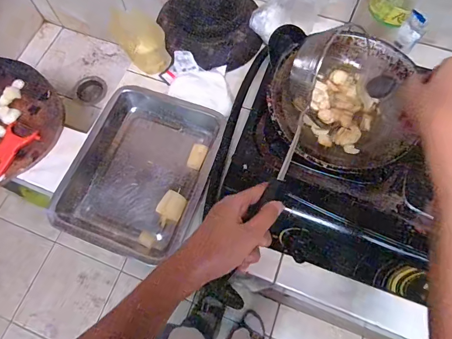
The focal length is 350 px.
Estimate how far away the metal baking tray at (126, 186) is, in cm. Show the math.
Opposite edges: (167, 94), (107, 250)
True size ≈ 31.2 cm
Size in the image = sqrt((167 - 107)^2 + (250 - 94)^2) = 167 px
Distance = focal length * true size / size in the image = 350 * 31.2 / 167 = 65.4 cm
